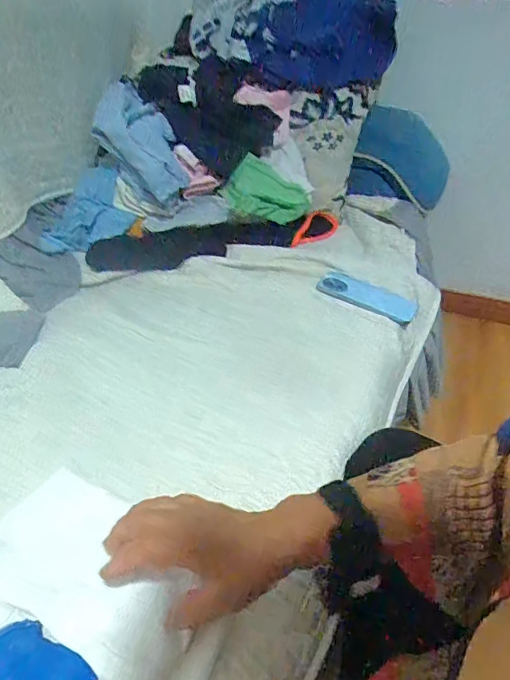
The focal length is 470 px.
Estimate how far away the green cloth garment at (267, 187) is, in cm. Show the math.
Edge pixels: (236, 168), (305, 215)
Real span ≈ 16.4 cm
Span in pixels = √((305 - 236)² + (215 - 168)²) = 83 px
Depth = focal length · real span / span in pixels = 470 · 16.4 / 83 = 92.9 cm
